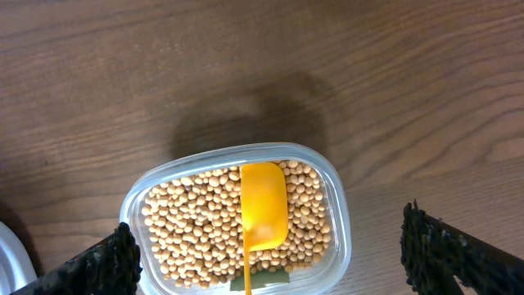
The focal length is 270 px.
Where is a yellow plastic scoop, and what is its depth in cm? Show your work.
Pixel: (263, 184)
Endpoints: (243, 229), (288, 227)
Size in the image = √((288 - 243)² + (229 - 227)²) = 45 px
True size ≈ 3.1 cm
Depth = focal length · true size / size in the image = 270 · 3.1 / 45 = 18.6 cm
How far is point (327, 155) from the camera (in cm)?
25.3
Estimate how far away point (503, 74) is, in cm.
23.7
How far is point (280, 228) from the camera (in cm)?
18.3
